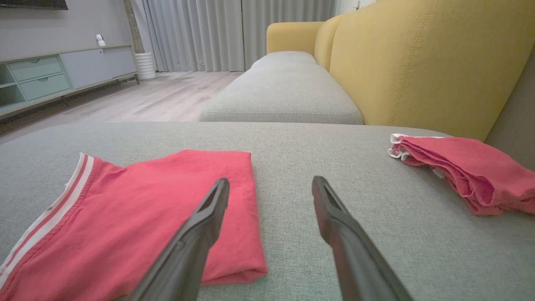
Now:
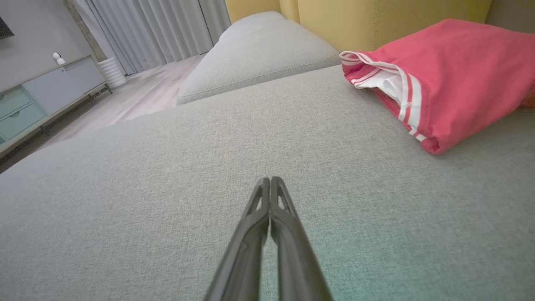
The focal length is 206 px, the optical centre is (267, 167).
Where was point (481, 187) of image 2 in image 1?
[461, 284]
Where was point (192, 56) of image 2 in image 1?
[222, 71]
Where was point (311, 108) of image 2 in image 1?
[325, 164]
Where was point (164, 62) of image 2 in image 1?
[195, 69]
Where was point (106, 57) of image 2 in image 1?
[144, 50]
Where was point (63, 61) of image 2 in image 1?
[104, 43]
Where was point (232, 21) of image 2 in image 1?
[268, 52]
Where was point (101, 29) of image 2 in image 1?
[147, 25]
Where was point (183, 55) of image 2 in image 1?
[215, 68]
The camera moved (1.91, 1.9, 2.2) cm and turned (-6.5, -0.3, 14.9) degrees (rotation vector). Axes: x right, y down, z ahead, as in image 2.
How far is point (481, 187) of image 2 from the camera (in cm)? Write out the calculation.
Same point in image 1: (461, 284)
Lens distortion: too large to triangulate
Depth by eye: about 15.0 cm
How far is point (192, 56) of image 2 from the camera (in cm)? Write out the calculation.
Same point in image 1: (222, 71)
Lens distortion: small
With the camera's turn undone = (222, 71) rotated by (6.5, 0.3, -14.9) degrees = (193, 57)
Parallax in x = 193 - 192 = 1 px, too small to triangulate
Depth by eye: about 343.0 cm
